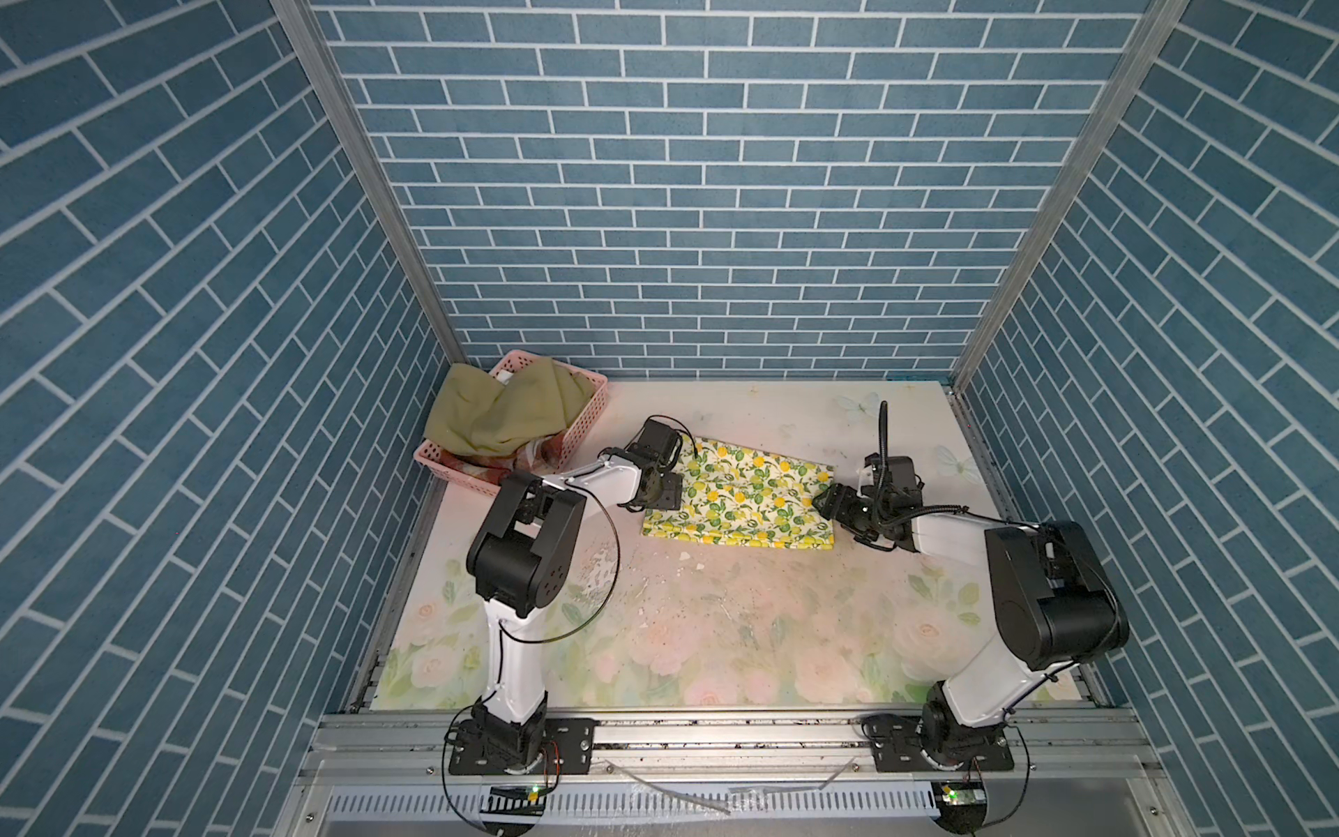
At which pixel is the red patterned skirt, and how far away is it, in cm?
(540, 455), 94.6 cm
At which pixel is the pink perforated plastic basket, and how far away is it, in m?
(425, 454), 1.022 m
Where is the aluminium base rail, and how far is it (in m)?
(746, 776), 0.733 m
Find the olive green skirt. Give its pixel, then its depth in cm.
(471, 411), 108.8 cm
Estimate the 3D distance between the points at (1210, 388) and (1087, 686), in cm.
50.8
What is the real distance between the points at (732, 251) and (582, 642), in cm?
76.9
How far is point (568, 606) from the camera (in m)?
0.889
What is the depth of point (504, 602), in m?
0.561
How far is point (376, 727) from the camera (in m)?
0.780
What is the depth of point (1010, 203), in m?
0.948
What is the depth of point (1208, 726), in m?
0.667
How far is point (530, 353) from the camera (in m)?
1.192
